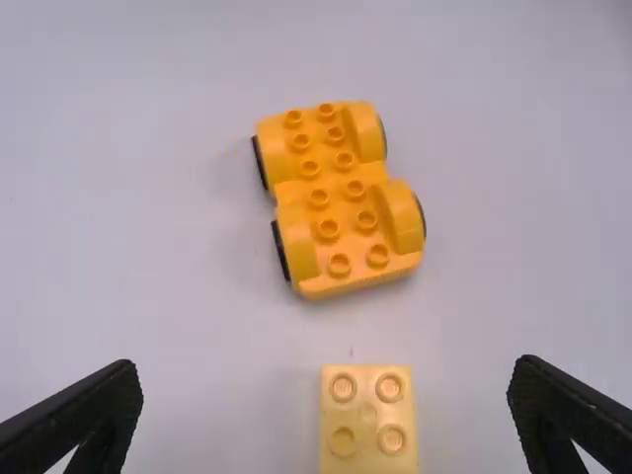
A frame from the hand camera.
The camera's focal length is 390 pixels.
How much farther from the viewer is the surface at (417, 240) than the small pale yellow block seen at (368, 419)?
Answer:
2.7 centimetres
what depth is the surface at (92, 370) at
Answer:
15.6 centimetres
What's the depth to the surface at (54, 428)?
Answer:
6.6 centimetres
distance from camera to the surface at (535, 413)?
Answer:
8.4 centimetres
What's the distance to the surface at (593, 327) from the camera position?
Answer:
16.2 centimetres
Next: the surface at (303, 85) or the surface at (168, 338), which is closer to the camera?
Answer:
the surface at (168, 338)
